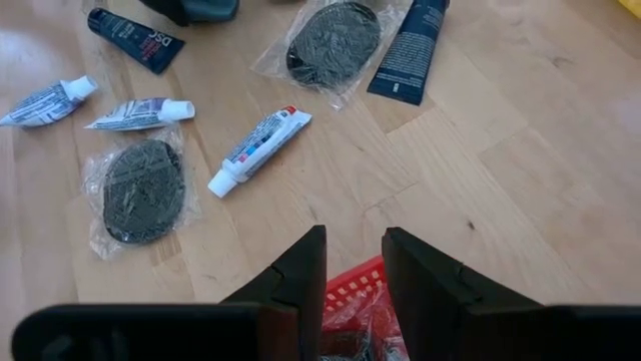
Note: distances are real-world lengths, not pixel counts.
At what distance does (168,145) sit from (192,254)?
0.345ft

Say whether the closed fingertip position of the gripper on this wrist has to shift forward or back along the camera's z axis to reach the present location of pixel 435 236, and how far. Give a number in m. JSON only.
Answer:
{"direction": "forward", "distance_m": 0.117}

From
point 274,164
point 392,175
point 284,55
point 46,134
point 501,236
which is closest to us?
point 501,236

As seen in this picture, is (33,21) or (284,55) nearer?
(284,55)

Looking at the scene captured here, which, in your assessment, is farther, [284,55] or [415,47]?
[284,55]

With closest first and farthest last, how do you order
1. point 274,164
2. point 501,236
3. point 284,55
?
point 501,236 < point 274,164 < point 284,55

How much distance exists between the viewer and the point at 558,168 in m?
0.226

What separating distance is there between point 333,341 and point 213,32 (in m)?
0.316

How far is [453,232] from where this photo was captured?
225 mm

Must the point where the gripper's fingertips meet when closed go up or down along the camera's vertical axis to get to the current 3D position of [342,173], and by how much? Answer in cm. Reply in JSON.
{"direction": "up", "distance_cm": 2.7}

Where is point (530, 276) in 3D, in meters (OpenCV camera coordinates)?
(0.133, 0.058, 0.206)

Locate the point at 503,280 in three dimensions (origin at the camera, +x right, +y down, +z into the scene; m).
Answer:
(0.116, 0.062, 0.208)

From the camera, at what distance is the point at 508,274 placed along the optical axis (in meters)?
0.209

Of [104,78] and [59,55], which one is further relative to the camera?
[59,55]

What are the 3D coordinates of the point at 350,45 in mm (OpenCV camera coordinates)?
(24, -124, 291)

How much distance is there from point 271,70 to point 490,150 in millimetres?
202

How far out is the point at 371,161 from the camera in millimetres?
255

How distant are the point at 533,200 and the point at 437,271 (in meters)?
0.191

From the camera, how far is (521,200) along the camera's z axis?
8.79 inches

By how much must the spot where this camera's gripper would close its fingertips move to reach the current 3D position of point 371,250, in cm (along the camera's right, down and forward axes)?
(2.4, 2.8, 12.2)

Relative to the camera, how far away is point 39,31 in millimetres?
401

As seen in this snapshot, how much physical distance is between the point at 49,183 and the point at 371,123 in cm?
31.0

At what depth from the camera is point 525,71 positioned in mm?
256

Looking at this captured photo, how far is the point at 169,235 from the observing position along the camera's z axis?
26.6 centimetres

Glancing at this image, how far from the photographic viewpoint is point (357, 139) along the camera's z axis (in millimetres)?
264

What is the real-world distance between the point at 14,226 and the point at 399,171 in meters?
0.353

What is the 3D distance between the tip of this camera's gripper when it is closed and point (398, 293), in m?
0.025
